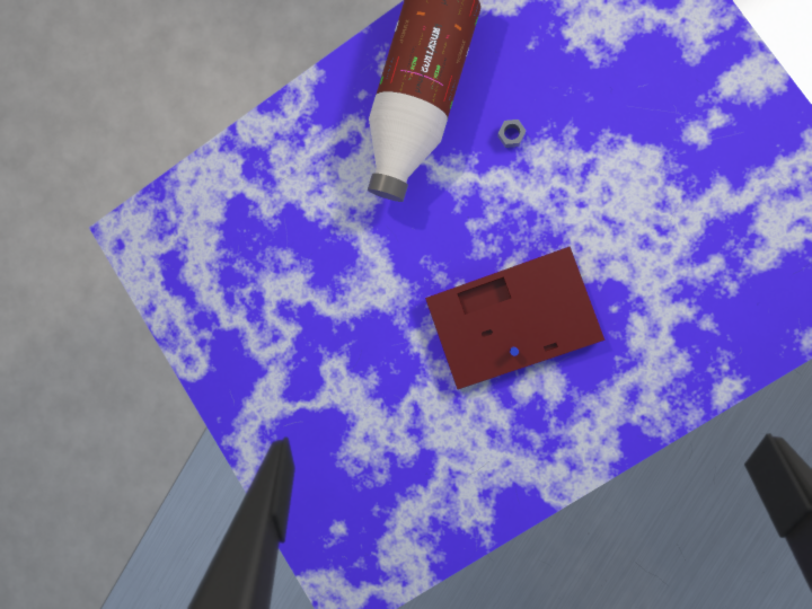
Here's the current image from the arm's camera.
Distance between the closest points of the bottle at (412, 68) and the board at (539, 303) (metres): 0.08 m
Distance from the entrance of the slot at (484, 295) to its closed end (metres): 0.01 m
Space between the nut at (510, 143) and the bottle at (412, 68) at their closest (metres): 0.04 m
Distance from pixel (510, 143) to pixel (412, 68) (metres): 0.10 m
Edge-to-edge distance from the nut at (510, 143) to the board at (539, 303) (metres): 0.09 m
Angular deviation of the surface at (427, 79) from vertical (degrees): 66 degrees
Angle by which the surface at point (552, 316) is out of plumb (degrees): 90 degrees
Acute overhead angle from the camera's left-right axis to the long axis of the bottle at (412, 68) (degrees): 73 degrees
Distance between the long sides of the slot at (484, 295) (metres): 0.02 m
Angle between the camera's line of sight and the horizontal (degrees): 82 degrees
